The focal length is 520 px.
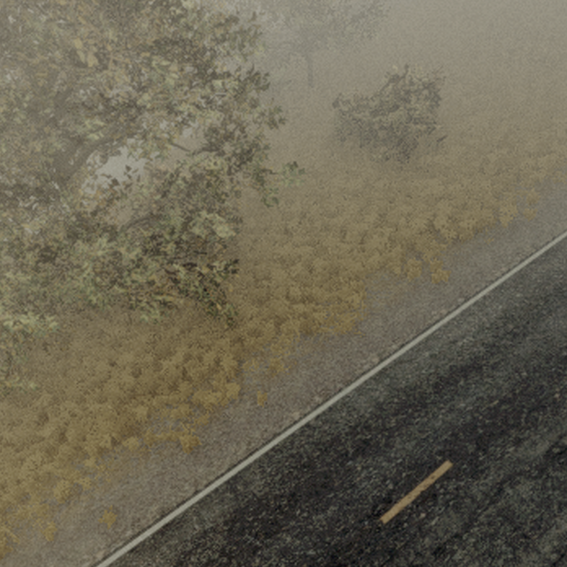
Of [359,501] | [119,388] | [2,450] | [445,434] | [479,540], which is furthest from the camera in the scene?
[119,388]

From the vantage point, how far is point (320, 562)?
10.5 m

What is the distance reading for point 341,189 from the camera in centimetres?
2343

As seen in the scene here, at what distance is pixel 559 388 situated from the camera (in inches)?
504

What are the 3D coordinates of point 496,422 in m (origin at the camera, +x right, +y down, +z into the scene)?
(5.38, 3.52, 12.36)

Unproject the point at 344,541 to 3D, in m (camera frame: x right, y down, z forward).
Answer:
(1.35, 5.71, 10.72)

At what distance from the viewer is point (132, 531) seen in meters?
12.3

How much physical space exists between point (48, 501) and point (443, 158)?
20446 mm

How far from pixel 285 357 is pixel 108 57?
8.87 meters

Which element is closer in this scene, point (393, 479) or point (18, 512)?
point (393, 479)

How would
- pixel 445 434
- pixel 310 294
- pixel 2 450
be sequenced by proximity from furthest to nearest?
pixel 310 294
pixel 2 450
pixel 445 434

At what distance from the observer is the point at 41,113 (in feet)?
49.1

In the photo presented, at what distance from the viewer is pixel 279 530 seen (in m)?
11.3

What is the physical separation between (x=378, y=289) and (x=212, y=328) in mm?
5801

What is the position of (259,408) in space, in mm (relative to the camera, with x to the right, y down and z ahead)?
(-646, 3623, 14685)

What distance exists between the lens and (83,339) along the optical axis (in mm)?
18624

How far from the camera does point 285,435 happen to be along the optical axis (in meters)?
13.5

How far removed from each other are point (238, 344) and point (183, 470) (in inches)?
181

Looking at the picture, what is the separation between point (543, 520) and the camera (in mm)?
10218

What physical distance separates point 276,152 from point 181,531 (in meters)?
20.5

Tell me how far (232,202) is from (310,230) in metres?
4.65

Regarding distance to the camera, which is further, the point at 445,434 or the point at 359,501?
the point at 445,434

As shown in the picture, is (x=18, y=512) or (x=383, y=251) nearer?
(x=18, y=512)
